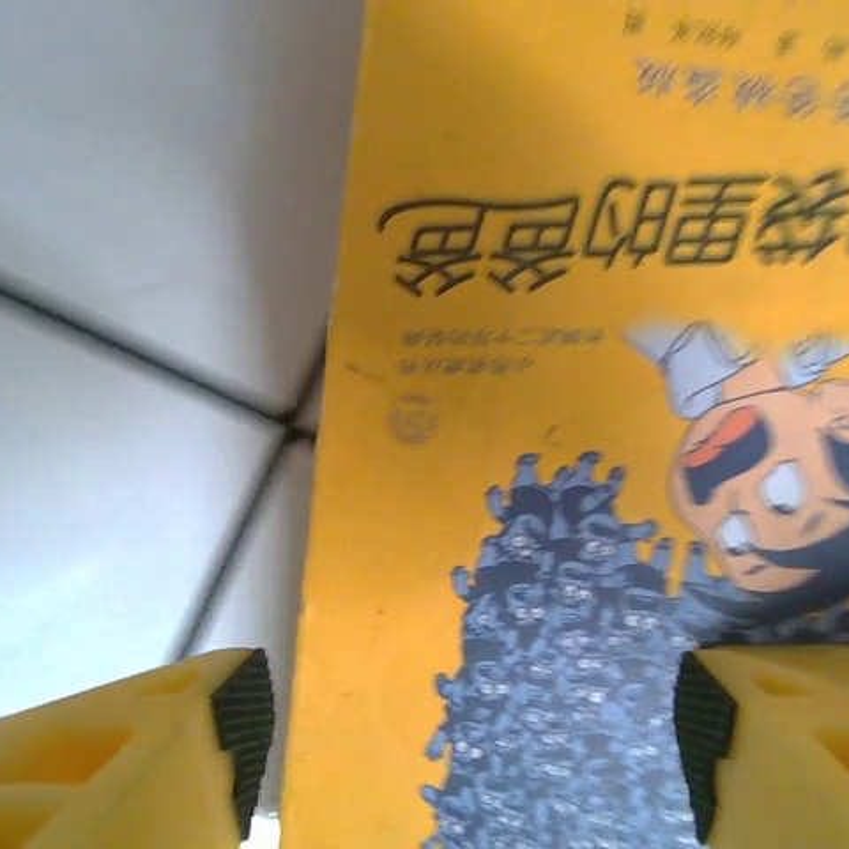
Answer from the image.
the cartoon cover at <644, 354> distance along gripper axis = 2 in
the cartoon cover at <644, 354> sideways correction = Right 1 in
